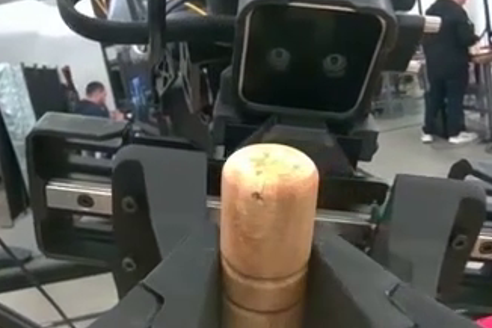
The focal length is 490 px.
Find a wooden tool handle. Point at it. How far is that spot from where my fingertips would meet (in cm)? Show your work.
Where the fingertips would meet: pixel (257, 242), depth ≈ 10.9 cm
Wooden tool handle: pixel (269, 176), depth ≈ 8.1 cm
Forward = object depth - fingertip depth = 8.1 - 10.9 = -2.8 cm
Right of the fingertips ≈ -0.1 cm
Down from the fingertips ≈ -1.6 cm
Total distance = √(forward² + right² + down²) = √((-2.8)² + (-0.1)² + (-1.6)²) = 3.2 cm
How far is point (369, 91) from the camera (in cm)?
16.9
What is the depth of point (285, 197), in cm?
8.1
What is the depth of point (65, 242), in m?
0.183
